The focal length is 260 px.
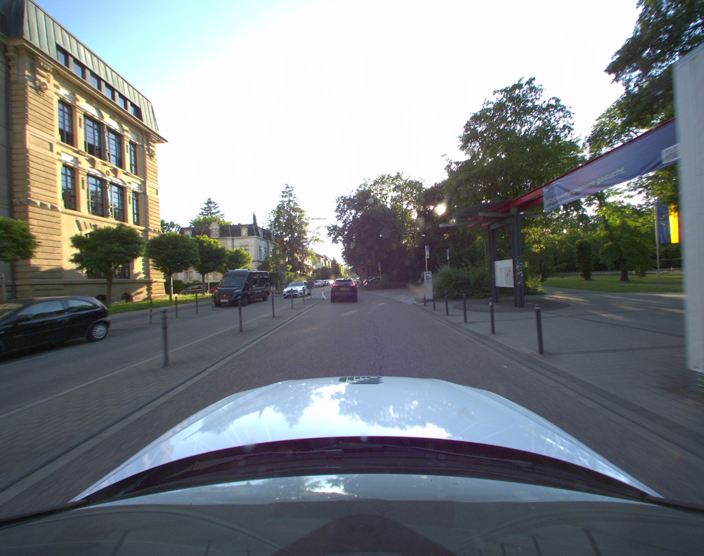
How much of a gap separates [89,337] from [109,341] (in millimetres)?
508

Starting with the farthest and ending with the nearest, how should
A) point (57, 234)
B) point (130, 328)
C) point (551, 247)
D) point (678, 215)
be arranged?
point (551, 247), point (57, 234), point (130, 328), point (678, 215)

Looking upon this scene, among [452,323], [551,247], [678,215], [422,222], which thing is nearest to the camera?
[678,215]

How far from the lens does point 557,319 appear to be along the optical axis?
7.81 metres

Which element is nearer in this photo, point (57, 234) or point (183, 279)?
point (57, 234)

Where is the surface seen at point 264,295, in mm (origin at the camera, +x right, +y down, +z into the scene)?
(-7604, 1568, 21799)

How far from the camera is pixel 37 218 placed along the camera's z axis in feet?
54.3

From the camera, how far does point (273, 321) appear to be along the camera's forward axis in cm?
936

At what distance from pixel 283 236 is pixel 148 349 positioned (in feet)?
191

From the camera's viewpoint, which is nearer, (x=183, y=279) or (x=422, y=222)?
(x=422, y=222)

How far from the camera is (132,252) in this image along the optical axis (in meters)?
16.8

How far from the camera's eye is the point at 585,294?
46.1 ft

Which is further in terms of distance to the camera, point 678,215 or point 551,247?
point 551,247

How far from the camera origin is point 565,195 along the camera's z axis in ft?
25.1

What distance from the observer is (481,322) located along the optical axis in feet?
26.9

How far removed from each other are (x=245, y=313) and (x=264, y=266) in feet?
122

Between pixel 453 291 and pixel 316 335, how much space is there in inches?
430

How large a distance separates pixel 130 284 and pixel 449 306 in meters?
26.5

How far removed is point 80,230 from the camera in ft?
63.2

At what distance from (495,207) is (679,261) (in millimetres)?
9318

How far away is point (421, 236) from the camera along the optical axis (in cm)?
2813

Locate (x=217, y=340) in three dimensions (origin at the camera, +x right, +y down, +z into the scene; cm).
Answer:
(-355, 161, 671)

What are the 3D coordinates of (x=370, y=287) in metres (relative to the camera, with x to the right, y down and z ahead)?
(1.66, 1.32, 32.08)
